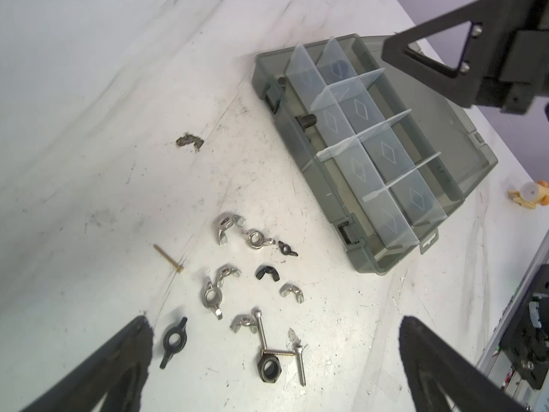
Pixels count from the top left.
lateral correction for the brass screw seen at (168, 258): Left.
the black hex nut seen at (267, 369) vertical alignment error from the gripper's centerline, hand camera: 7 inches down.
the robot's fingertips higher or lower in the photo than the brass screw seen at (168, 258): Lower.
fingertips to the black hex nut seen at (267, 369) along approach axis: 4 inches.
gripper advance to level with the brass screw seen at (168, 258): 6 inches.
